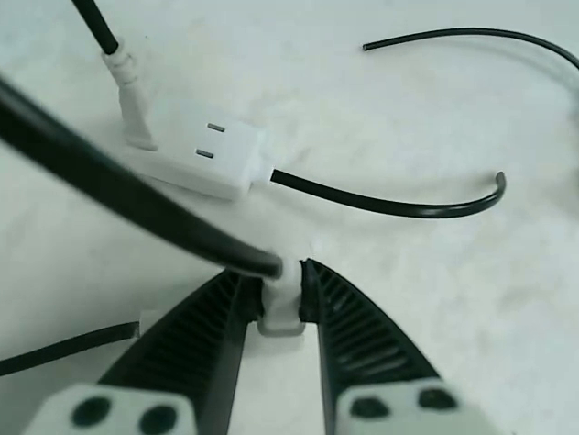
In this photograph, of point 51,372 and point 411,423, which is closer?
point 411,423

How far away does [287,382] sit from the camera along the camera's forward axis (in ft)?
0.461

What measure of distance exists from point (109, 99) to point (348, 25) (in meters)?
0.109

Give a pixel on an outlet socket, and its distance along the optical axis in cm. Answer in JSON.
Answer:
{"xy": [203, 153], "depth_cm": 15.1}

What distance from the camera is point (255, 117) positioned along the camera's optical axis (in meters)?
0.169

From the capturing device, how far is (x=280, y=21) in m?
0.185

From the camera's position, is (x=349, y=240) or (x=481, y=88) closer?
(x=349, y=240)

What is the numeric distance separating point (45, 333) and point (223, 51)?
4.94 inches

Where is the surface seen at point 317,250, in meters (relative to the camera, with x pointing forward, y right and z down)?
(0.156, 0.011, 0.012)

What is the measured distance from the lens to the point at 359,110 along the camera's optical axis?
0.176m

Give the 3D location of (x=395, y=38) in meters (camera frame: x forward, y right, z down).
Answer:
(0.189, 0.049, -0.082)

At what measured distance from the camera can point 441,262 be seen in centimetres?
16.0

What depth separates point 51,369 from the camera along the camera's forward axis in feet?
0.436

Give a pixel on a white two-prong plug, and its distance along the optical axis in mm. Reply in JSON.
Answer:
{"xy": [281, 307], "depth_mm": 123}

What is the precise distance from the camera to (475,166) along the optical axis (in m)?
0.175

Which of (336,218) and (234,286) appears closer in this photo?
(234,286)

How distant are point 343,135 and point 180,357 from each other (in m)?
0.113

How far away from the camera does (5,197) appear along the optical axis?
0.147m

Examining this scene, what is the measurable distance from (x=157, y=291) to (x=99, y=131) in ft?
0.213
